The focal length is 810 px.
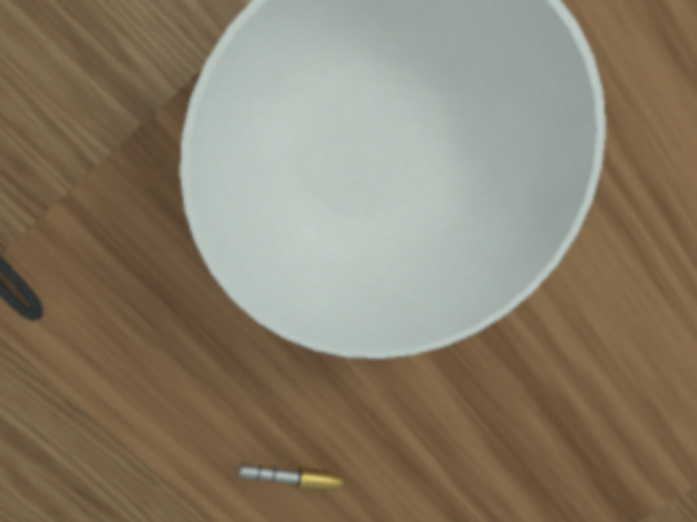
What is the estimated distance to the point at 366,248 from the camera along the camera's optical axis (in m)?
0.348

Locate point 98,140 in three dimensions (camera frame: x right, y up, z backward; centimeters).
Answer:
(-10.1, 4.9, -32.1)

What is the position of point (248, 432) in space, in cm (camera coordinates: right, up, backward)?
(-4.8, -8.2, -38.0)

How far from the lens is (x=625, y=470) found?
425 mm

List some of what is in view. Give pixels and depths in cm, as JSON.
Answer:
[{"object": "plug", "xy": [299, 476], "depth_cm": 38.6}, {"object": "bowl", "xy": [392, 144], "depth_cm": 33.8}]

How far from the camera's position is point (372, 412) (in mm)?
388

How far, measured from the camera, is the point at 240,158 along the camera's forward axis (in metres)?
0.317

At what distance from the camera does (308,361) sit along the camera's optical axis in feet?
1.220

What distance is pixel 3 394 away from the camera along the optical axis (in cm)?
35.2

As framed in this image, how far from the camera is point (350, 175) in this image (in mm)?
340

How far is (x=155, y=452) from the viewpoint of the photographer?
1.231 ft
